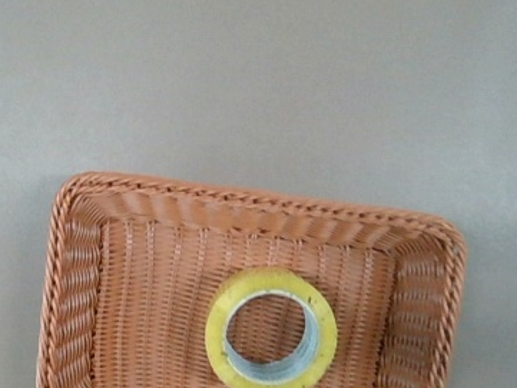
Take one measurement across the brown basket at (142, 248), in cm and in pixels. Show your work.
Real size ≈ 34.5 cm
Edges: (44, 305), (447, 359)
Apparent size = √((447 − 44)² + (359 − 305)²) = 407 px
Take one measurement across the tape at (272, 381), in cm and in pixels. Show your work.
Real size ≈ 11.5 cm
Edges: (210, 305), (329, 364)
Apparent size = √((329 − 210)² + (364 − 305)²) = 133 px
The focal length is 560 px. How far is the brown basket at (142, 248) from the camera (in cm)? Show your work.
Distance = focal length × real size / apparent size = 560 × 34.5 / 407 = 47.5 cm
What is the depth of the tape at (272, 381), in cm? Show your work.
Distance = focal length × real size / apparent size = 560 × 11.5 / 133 = 48.4 cm
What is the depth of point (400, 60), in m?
0.50
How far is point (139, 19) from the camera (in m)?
0.50
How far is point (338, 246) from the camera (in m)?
0.52
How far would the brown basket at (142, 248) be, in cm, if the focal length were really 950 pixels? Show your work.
Distance = focal length × real size / apparent size = 950 × 34.5 / 407 = 80.5 cm
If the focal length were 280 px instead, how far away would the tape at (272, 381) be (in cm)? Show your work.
Distance = focal length × real size / apparent size = 280 × 11.5 / 133 = 24.2 cm
